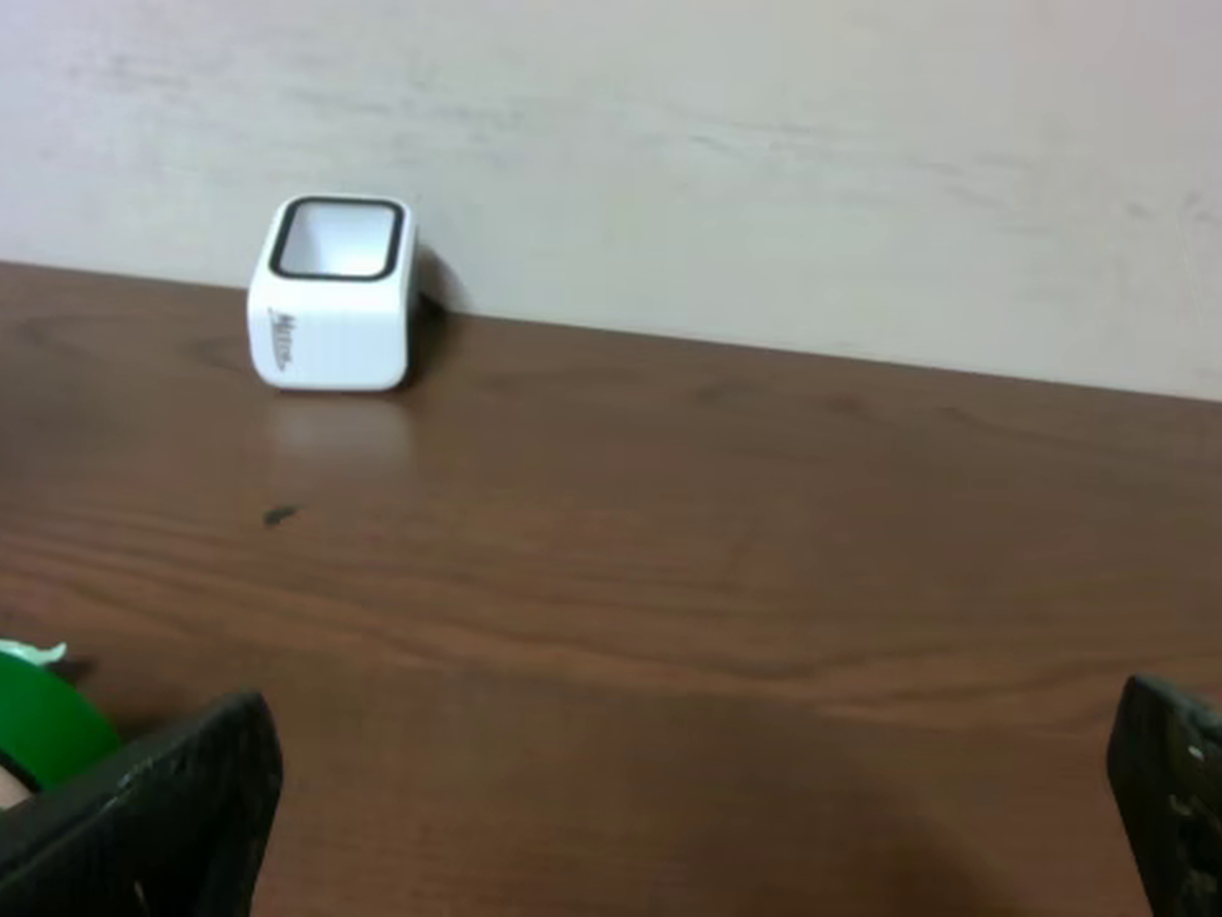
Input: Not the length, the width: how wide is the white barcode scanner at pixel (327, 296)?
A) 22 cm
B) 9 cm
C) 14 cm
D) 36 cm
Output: B
